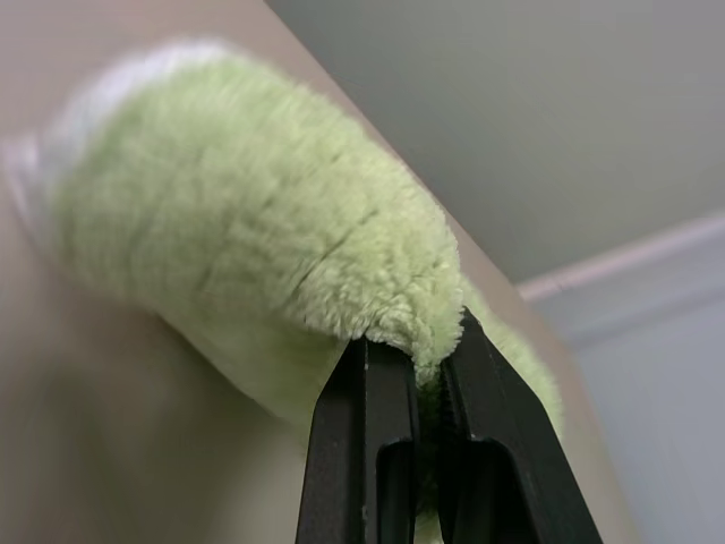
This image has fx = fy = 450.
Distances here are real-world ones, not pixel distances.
distance between pixel (408, 212) and pixel (214, 288): 4 cm
pixel (155, 143) distance from pixel (195, 295): 3 cm
pixel (408, 212) camera distance: 8 cm
depth of pixel (214, 288): 8 cm
estimated depth of pixel (122, 171): 8 cm
